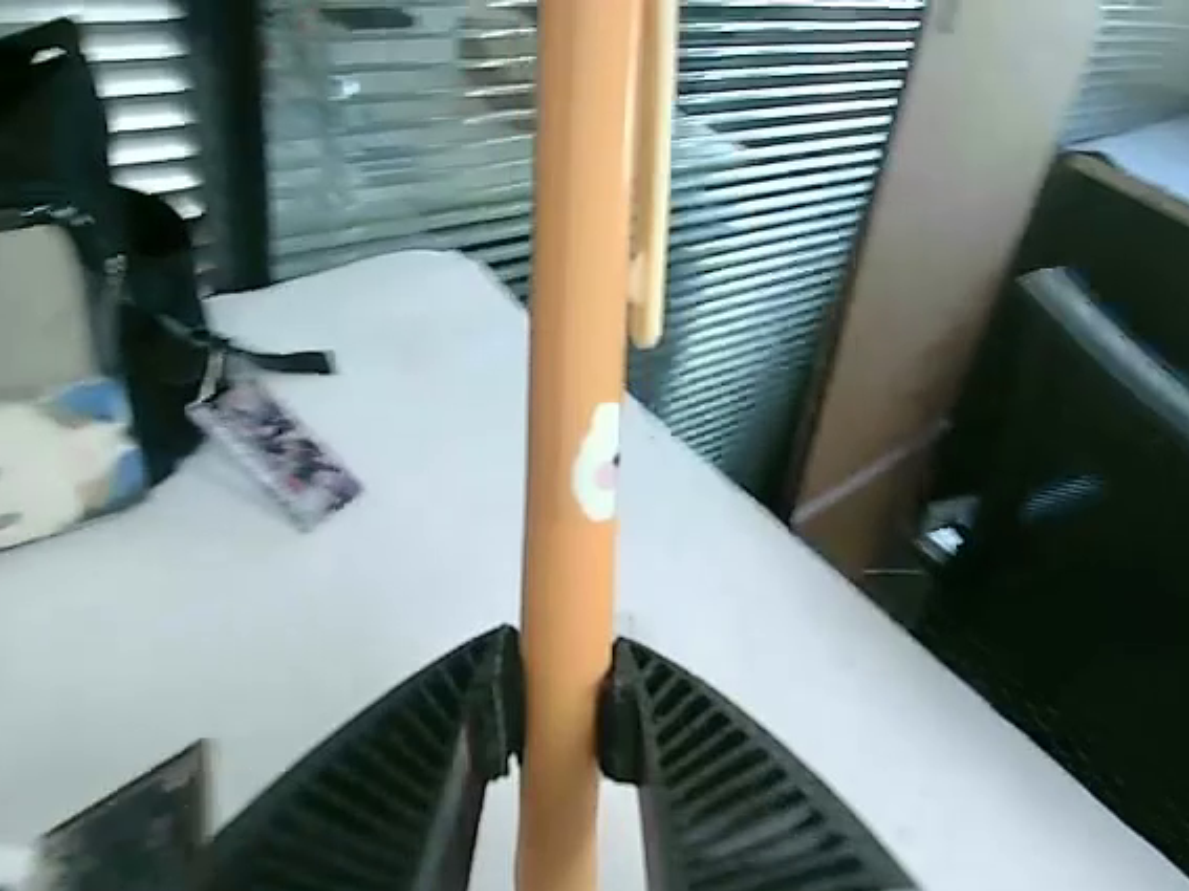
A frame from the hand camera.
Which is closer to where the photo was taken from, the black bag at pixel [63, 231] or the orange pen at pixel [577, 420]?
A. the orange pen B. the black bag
A. the orange pen
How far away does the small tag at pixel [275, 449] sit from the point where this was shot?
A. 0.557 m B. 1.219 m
A. 0.557 m
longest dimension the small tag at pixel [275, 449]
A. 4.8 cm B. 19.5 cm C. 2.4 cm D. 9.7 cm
D. 9.7 cm
